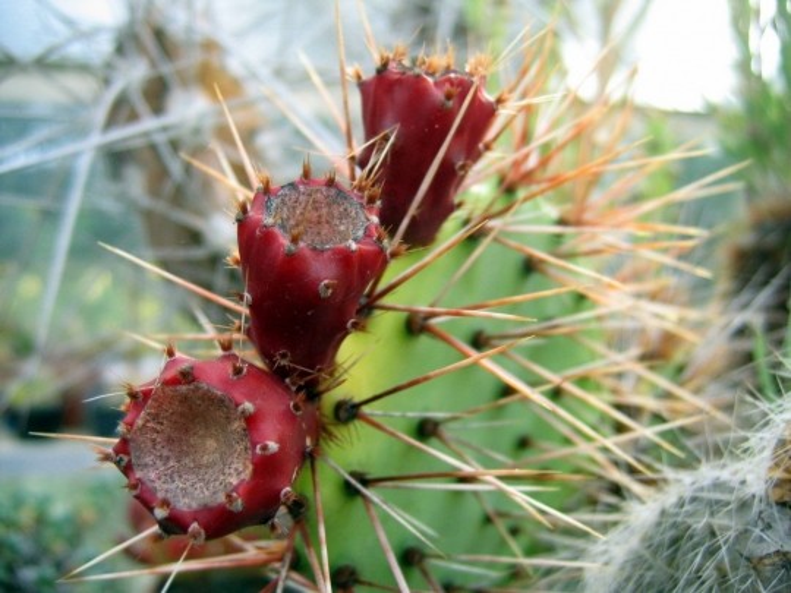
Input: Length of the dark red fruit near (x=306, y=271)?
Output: Roughly 0.041 m
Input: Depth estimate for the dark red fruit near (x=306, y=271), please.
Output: Roughly 0.274 m
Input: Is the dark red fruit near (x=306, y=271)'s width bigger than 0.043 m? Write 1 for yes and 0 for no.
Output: 0
